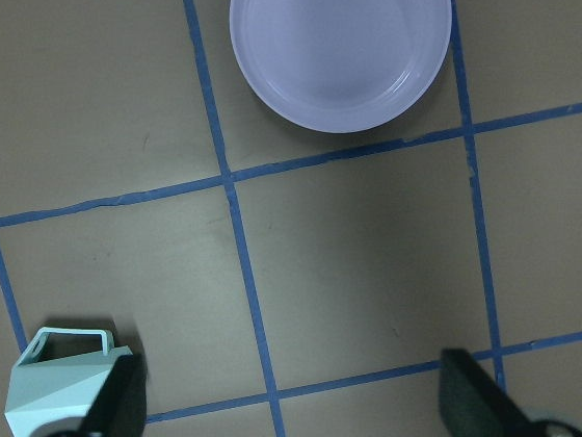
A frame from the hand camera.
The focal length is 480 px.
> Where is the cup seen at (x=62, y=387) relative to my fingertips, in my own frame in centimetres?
Left: 18.7cm; down: 15.3cm; forward: 26.0cm
